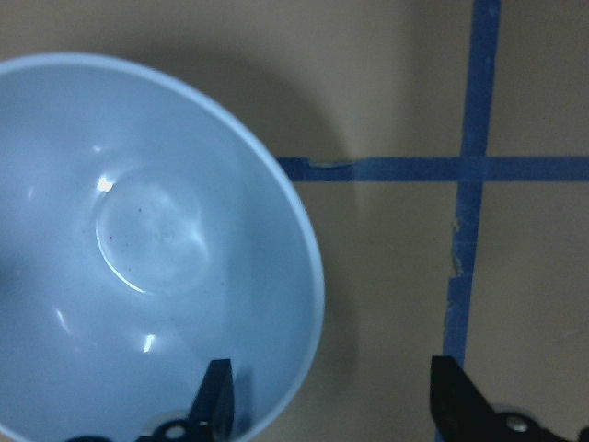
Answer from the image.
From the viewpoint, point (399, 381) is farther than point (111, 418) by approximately 3.8 centimeters.
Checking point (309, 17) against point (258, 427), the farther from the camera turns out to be point (309, 17).
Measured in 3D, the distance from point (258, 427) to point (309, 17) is 14.8 centimeters.
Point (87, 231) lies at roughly 17.6 centimeters from the camera.
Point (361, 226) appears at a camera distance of 18.2 centimeters.
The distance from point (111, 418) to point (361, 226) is 12.4 centimeters.
